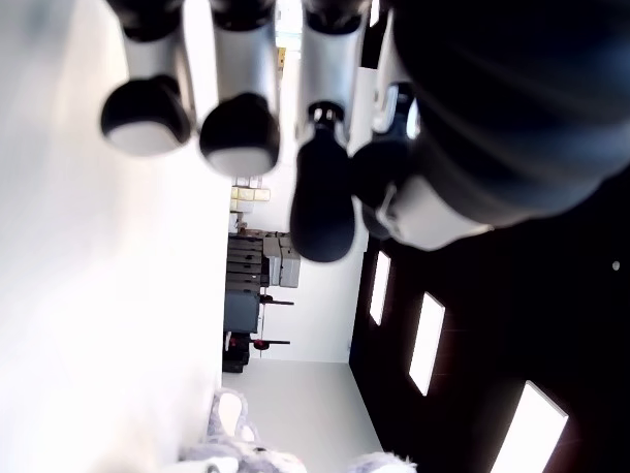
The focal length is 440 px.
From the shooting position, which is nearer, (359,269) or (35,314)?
(35,314)

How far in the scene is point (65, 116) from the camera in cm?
7.9

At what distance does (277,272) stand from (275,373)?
3.326ft

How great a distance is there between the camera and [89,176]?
96 millimetres

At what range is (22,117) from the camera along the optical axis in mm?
62

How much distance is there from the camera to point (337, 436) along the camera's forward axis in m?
2.966

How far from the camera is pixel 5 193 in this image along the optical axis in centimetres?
6.1

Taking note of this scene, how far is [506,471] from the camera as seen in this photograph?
1507 millimetres

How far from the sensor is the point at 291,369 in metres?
3.505

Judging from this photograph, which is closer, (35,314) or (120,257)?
(35,314)

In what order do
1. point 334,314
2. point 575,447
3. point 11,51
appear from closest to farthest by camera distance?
point 11,51
point 575,447
point 334,314

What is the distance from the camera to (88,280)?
10.2 cm

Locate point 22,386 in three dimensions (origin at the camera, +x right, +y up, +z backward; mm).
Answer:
(-60, -31, -67)

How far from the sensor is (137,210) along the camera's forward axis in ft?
0.464

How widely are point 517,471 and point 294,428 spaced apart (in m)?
1.891

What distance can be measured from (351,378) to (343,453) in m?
0.792

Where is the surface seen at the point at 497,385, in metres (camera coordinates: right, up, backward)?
(0.932, -0.759, -1.949)

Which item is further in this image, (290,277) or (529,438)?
(290,277)

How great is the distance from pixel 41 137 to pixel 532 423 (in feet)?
6.064

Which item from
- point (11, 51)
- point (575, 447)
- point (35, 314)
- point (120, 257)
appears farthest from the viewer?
point (575, 447)

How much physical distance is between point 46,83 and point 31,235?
31 millimetres

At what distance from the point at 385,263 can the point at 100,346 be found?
3.158 meters

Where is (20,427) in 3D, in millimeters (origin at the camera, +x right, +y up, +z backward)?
(-61, -39, -64)
